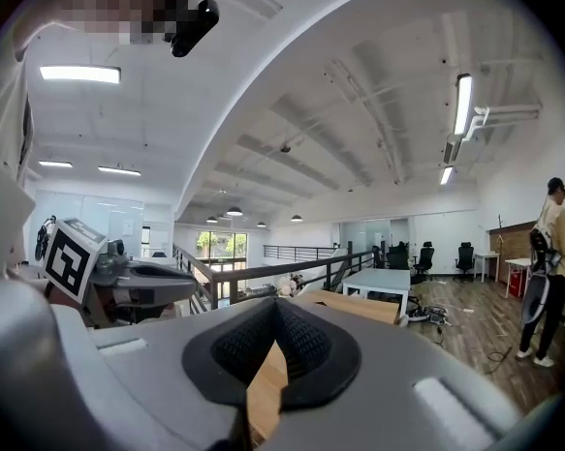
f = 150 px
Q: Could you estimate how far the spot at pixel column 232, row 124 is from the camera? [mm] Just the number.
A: 983
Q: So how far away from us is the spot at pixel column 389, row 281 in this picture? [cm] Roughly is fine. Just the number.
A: 159
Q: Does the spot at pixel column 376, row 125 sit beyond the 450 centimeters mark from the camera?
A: no
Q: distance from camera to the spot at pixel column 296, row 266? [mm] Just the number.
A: 1529
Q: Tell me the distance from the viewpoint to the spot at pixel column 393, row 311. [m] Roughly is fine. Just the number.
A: 0.81
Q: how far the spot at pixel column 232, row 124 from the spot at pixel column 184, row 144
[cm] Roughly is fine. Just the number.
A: 311
